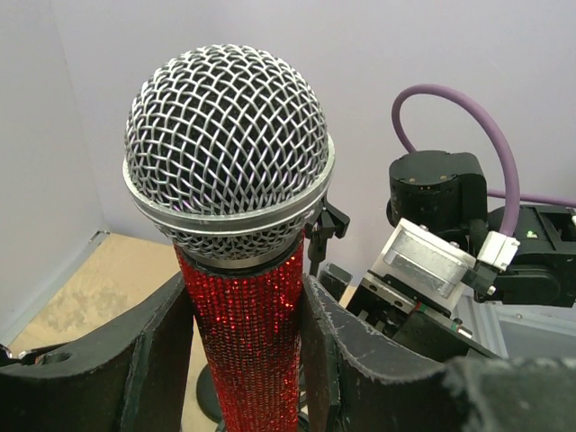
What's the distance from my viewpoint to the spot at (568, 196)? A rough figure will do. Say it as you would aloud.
Six hundred eight millimetres
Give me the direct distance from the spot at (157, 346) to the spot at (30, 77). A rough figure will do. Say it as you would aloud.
Six hundred sixty-one millimetres
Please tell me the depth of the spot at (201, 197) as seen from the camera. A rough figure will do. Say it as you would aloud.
Seventy-seven millimetres
